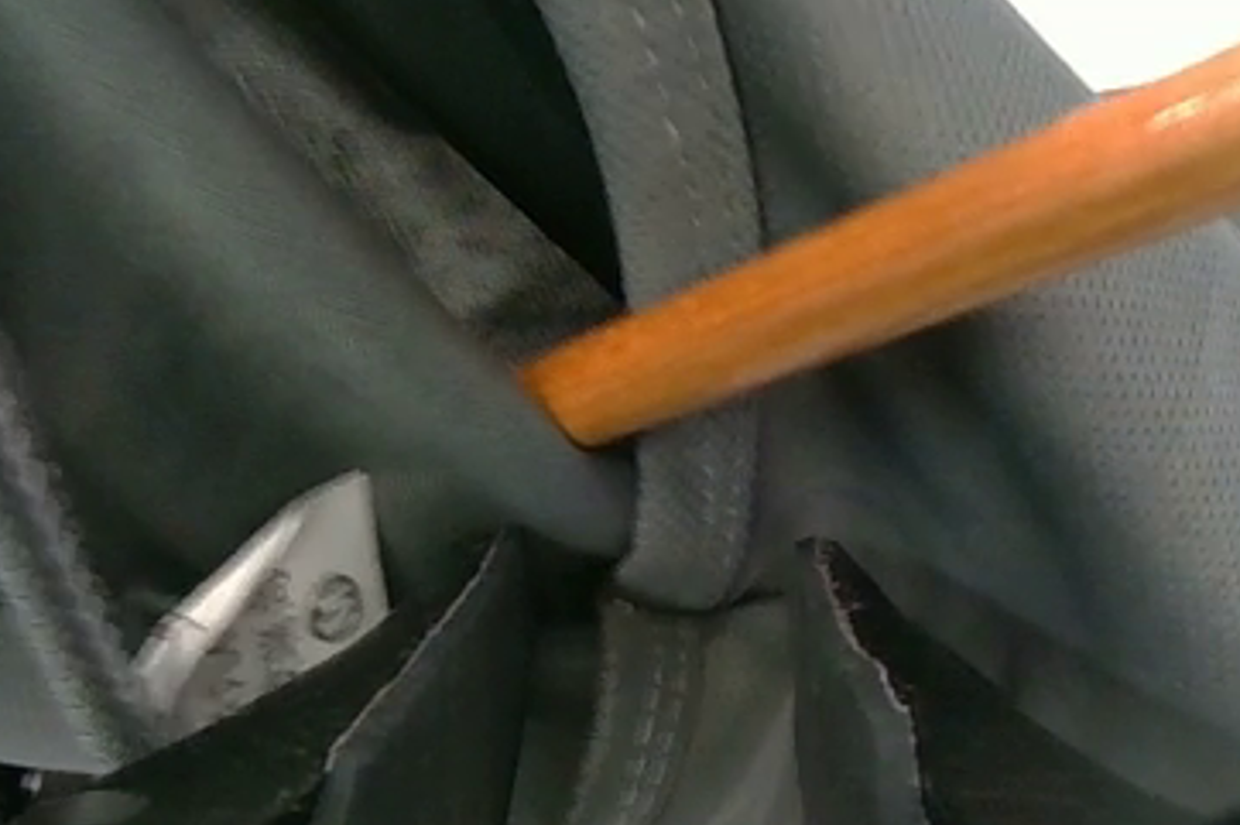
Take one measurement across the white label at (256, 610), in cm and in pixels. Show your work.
Actual span ≈ 2.6 cm
Edges: (141, 677), (379, 540)
Apparent span = sqrt((379 - 141)^2 + (677 - 540)^2) = 275 px
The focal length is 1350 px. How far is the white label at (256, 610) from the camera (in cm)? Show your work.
Distance from the camera = focal length * actual span / apparent span = 1350 * 2.6 / 275 = 12.8 cm
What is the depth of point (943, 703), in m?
0.098
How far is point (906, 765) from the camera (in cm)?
8.6
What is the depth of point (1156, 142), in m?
0.085
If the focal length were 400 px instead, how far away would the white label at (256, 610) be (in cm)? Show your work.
Distance from the camera = focal length * actual span / apparent span = 400 * 2.6 / 275 = 3.8 cm
